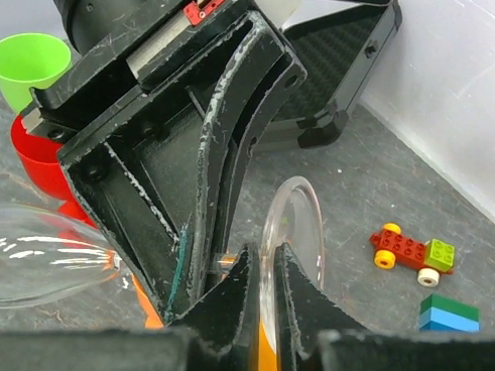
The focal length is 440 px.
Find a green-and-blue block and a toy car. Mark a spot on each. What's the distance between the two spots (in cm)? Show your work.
Green-and-blue block: pixel (437, 321), depth ≈ 53.6 cm
Toy car: pixel (427, 258), depth ≈ 58.3 cm
Difference in the image plane ≈ 7.1 cm
Depth difference = 58.3 - 53.6 = 4.7 cm
Distance = sqrt(difference in the image plane^2 + depth difference^2) = sqrt(7.1^2 + 4.7^2) = 8.5 cm
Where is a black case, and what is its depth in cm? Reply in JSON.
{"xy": [339, 41], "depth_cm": 68.9}
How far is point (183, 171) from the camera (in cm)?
17.2
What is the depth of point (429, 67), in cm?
69.5
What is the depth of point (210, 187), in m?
0.162
